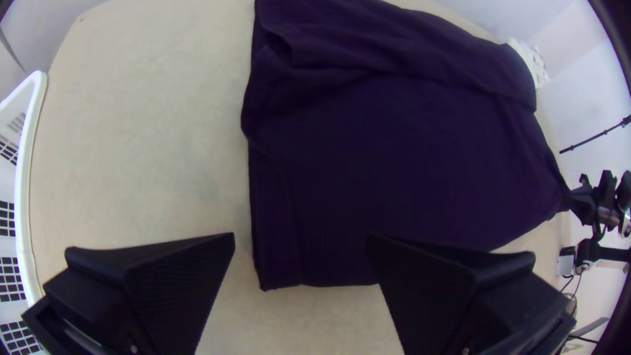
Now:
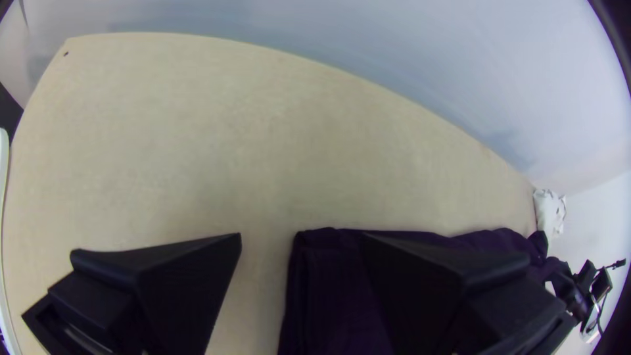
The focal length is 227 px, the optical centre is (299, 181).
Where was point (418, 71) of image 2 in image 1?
out of view
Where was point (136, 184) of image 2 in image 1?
[154, 26]
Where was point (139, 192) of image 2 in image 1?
[156, 28]
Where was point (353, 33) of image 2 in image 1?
out of view
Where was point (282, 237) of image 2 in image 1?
[245, 18]
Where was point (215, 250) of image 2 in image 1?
on the gripper
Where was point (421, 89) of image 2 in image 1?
out of view
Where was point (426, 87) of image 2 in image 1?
out of view
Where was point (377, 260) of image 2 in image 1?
on the gripper
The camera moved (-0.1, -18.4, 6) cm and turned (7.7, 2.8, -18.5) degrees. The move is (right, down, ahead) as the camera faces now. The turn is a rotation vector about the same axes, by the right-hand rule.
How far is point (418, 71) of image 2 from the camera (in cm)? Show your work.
Match in image 1: out of view, so can't triangulate
Depth ≈ 31.5 cm
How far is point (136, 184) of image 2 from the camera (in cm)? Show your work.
Match in image 1: (154, 26)
Lens distortion: too large to triangulate
Depth ≈ 11.7 cm
